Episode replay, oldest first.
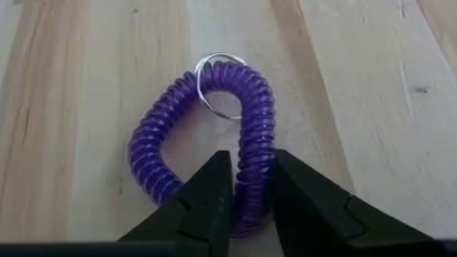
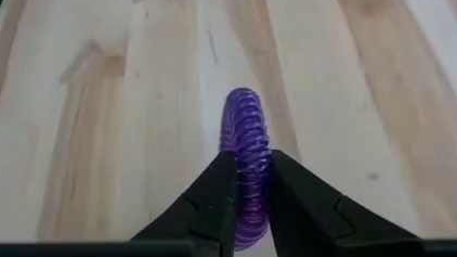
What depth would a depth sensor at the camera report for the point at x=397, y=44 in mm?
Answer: 203
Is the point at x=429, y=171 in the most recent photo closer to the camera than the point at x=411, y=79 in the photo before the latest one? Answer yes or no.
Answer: no
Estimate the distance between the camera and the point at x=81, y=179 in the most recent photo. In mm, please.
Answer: 175
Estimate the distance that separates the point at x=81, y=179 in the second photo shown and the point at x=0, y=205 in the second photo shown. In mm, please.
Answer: 40
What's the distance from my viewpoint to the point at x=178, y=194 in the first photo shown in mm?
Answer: 77
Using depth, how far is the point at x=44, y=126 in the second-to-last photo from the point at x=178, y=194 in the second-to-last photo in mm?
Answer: 69
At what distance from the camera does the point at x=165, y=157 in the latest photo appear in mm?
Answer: 178
